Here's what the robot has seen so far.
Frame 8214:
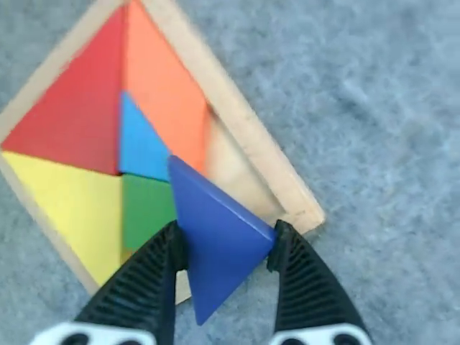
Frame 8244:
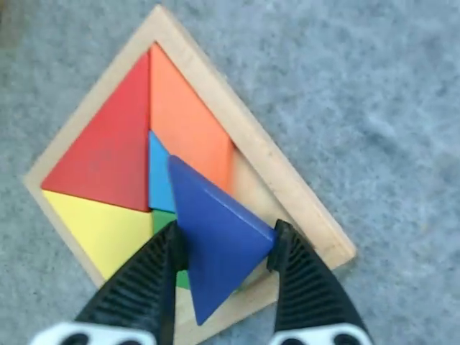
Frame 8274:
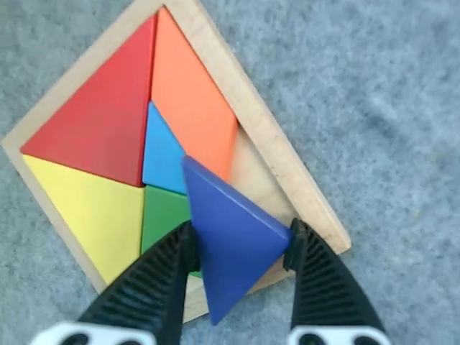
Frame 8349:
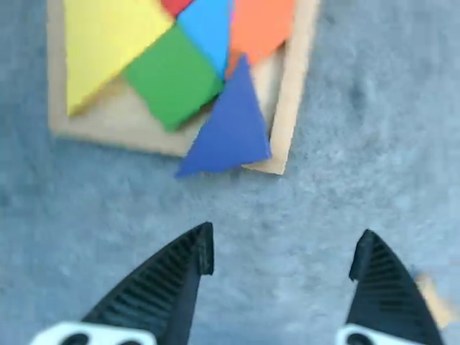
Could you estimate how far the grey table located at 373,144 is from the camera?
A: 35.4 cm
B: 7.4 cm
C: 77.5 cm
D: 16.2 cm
D

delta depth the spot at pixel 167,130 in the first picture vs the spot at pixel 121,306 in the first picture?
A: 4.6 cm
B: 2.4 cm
A

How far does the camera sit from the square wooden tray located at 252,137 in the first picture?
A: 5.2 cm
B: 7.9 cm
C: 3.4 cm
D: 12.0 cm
D

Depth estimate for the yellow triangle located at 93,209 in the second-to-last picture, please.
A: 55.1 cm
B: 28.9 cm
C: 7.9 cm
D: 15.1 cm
D

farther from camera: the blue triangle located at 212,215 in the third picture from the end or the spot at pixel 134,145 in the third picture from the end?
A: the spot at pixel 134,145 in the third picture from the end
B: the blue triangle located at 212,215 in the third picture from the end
A

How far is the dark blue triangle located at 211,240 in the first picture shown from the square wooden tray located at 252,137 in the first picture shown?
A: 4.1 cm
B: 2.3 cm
A

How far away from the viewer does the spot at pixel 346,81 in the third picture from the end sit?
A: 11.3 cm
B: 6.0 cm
A

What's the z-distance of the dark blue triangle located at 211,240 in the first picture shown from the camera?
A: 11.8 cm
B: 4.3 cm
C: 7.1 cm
A

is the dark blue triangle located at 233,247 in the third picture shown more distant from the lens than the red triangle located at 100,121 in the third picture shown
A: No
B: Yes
A

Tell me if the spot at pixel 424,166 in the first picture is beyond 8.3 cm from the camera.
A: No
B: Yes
B

